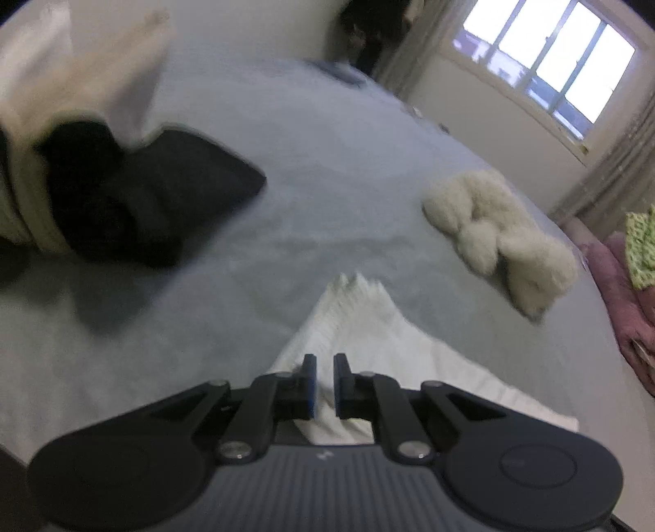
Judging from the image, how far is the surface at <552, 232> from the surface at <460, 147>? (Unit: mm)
492 mm

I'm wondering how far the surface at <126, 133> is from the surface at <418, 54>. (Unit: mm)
2424 mm

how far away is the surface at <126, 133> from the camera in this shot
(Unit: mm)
187 mm

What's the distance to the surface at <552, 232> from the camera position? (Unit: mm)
915 mm

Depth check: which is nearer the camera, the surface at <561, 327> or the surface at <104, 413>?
the surface at <104, 413>

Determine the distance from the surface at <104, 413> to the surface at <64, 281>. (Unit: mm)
101 mm

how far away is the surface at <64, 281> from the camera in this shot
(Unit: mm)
155 mm

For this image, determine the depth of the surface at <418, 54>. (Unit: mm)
1746 mm

